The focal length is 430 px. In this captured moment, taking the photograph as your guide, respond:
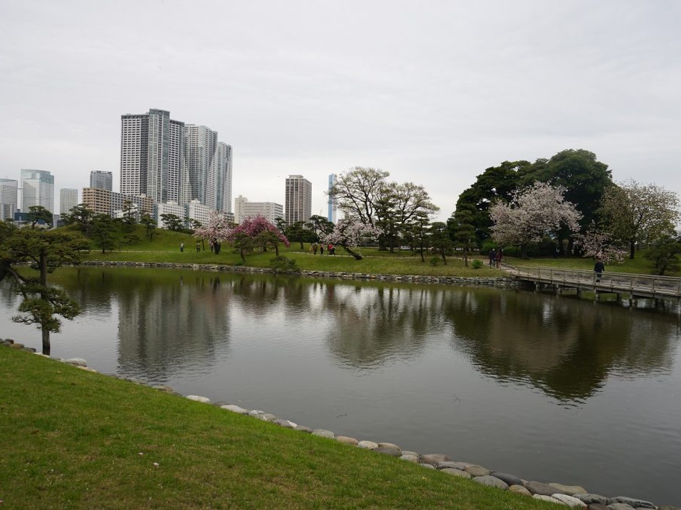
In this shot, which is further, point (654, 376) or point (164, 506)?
point (654, 376)

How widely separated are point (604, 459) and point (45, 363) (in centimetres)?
1383

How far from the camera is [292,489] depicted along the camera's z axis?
610 cm

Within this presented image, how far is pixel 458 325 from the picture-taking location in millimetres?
23674

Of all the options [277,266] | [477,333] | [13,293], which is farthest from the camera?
[277,266]

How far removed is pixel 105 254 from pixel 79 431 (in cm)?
6735

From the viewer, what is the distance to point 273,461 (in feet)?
22.8

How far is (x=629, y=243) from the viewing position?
174 ft

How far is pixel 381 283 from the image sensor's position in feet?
151

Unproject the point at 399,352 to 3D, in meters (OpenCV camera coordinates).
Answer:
(2.44, 4.06, 17.86)

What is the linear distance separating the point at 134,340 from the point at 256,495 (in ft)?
46.0

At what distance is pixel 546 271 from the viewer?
40.4 meters

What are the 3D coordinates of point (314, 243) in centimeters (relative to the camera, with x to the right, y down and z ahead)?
(-407, -172, 6596)

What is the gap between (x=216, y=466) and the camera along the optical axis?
21.2 feet

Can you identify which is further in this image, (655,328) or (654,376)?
(655,328)

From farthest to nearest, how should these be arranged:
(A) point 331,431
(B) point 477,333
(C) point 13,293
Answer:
(C) point 13,293 → (B) point 477,333 → (A) point 331,431

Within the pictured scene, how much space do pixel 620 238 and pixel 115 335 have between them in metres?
54.0

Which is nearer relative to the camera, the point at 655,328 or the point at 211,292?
the point at 655,328

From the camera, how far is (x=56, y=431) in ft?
22.6

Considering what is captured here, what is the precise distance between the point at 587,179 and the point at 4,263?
5918 cm

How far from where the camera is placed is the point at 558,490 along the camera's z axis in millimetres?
7954

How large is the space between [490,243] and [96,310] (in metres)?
47.7

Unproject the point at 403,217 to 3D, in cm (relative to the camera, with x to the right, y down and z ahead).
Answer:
(875, -523, 6028)
